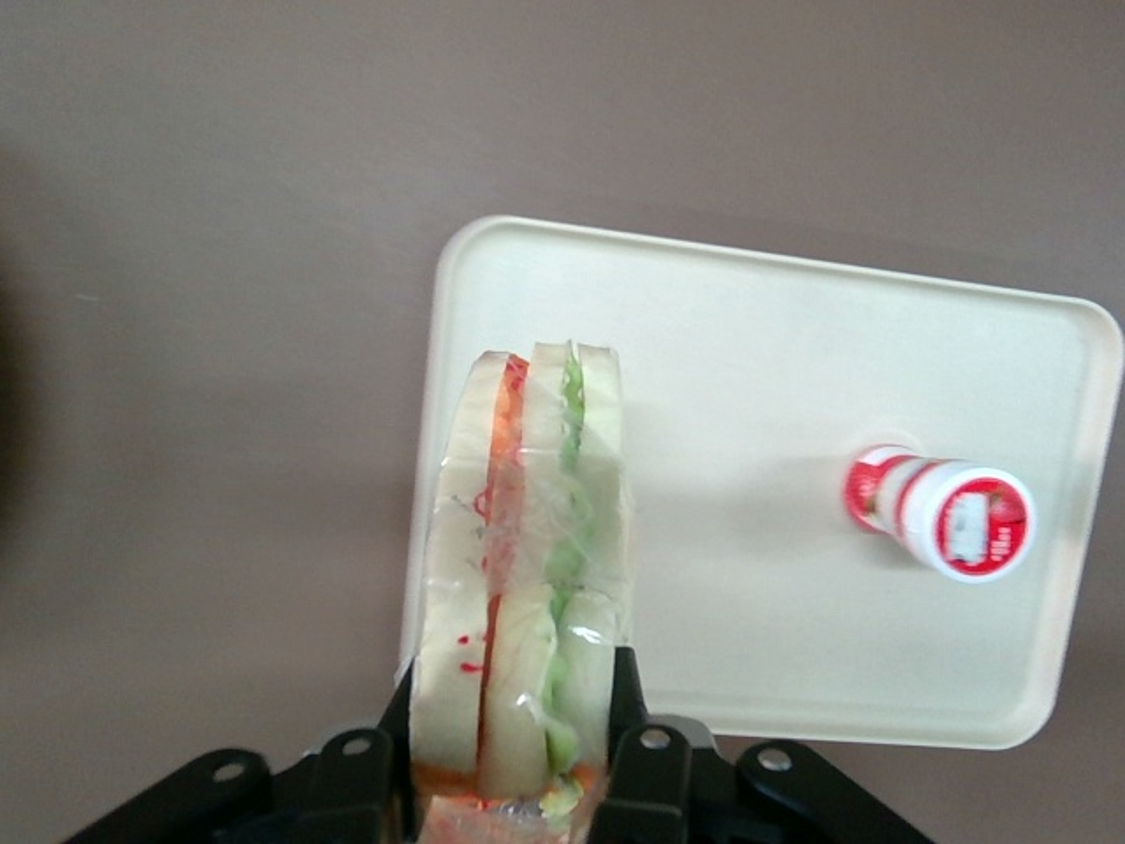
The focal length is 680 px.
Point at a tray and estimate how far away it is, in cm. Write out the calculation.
Pixel: (786, 623)
Edges: (721, 733), (789, 259)
Apparent span = sqrt((789 - 721)**2 + (733 - 259)**2) = 479 px
True span ~ 26.6 cm
Depth = focal length * true span / apparent span = 680 * 26.6 / 479 = 37.8 cm
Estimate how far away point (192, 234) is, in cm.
33.7
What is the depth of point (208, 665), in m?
0.362
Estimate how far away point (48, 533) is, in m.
0.346
